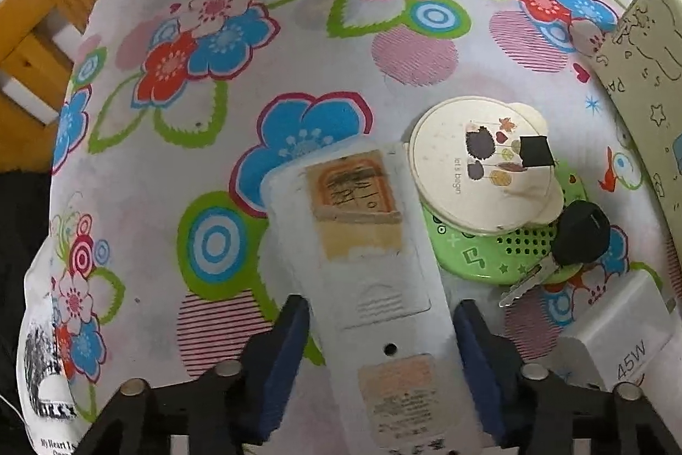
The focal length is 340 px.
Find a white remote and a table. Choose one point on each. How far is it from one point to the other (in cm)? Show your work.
White remote: at (370, 300), depth ~ 10.3 cm
Table: at (320, 25), depth ~ 20.7 cm
Offset in the image plane ~ 16.4 cm
Depth offset = 20.7 - 10.3 = 10.4 cm
Straight-line distance = sqrt(offset in the image plane**2 + depth offset**2) = sqrt(16.4**2 + 10.4**2) = 19.4 cm
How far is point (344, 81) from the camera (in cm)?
19.2
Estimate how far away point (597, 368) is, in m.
0.120
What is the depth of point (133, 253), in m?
0.163
